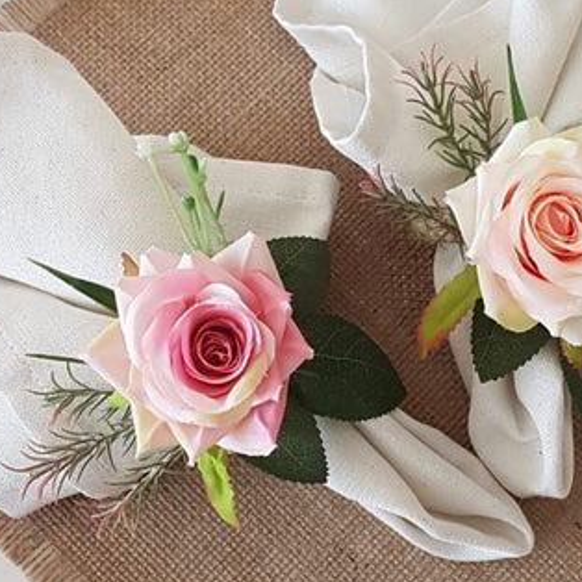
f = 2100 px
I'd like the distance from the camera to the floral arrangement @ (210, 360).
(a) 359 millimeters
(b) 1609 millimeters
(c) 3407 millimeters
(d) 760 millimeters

(d)

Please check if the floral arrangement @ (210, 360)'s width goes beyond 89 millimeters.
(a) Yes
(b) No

(a)

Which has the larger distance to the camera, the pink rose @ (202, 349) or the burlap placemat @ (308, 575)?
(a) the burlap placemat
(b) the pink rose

(a)

